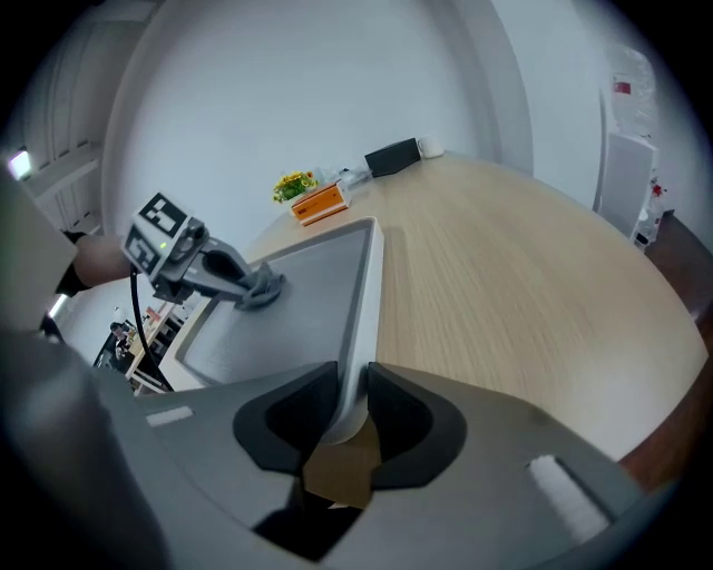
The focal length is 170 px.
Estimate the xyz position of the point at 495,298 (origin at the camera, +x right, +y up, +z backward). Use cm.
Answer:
(11.2, -1.3, -11.3)

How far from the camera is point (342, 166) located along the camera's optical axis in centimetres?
76.6

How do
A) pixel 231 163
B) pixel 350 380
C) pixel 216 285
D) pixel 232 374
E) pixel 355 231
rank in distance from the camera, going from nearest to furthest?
pixel 350 380, pixel 232 374, pixel 216 285, pixel 355 231, pixel 231 163

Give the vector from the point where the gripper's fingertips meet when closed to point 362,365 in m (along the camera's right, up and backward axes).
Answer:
(0.011, -0.005, -0.003)

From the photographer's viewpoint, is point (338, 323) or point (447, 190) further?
point (447, 190)

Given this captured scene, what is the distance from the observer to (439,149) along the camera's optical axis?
0.532m

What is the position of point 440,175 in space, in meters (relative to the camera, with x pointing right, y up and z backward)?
(0.221, 0.282, -0.371)

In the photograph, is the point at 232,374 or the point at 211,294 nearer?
the point at 232,374

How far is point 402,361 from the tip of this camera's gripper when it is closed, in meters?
0.042

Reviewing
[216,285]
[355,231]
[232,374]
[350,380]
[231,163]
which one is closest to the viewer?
[350,380]

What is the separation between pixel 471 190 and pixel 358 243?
23.7 centimetres

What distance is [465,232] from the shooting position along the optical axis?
0.183 metres

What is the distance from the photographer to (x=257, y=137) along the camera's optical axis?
661 millimetres

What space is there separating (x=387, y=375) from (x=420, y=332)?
2.15 inches

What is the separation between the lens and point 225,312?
252 mm

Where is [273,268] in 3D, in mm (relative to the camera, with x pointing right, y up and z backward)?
(-160, 26, -304)

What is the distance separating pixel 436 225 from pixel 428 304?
0.446 ft

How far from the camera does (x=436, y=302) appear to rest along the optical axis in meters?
0.137

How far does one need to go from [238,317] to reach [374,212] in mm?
321

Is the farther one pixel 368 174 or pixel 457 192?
pixel 368 174

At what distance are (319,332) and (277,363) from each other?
50mm

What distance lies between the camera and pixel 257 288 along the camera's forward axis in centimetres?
21.7

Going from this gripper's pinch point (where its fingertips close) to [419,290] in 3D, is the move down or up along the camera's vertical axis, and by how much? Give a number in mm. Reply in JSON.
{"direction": "up", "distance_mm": 46}

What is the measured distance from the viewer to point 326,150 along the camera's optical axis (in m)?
0.716

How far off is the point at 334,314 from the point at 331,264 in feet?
0.297

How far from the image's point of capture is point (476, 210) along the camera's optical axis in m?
0.203

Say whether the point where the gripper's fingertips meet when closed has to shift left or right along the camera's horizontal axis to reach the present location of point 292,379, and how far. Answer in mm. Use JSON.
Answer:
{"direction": "left", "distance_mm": 26}
